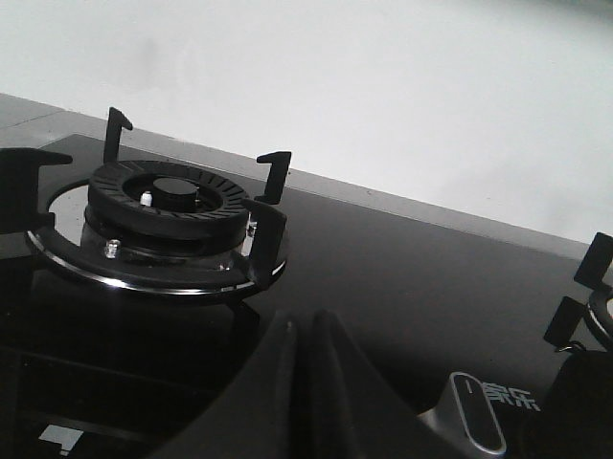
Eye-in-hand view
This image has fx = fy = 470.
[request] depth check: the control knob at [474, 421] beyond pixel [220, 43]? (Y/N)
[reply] N
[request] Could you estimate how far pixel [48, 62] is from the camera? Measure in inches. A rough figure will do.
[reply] roughly 22 inches
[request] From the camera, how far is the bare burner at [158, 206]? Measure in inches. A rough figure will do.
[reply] roughly 13 inches
